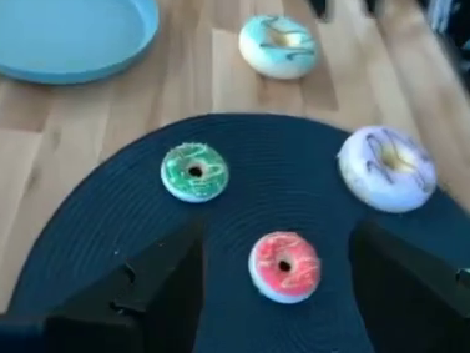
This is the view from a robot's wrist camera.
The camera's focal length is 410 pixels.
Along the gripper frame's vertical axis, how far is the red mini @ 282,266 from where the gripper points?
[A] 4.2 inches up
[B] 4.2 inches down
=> [B] 4.2 inches down
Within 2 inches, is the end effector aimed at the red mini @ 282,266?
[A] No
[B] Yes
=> [A] No
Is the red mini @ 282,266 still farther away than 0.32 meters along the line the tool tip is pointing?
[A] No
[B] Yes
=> [A] No
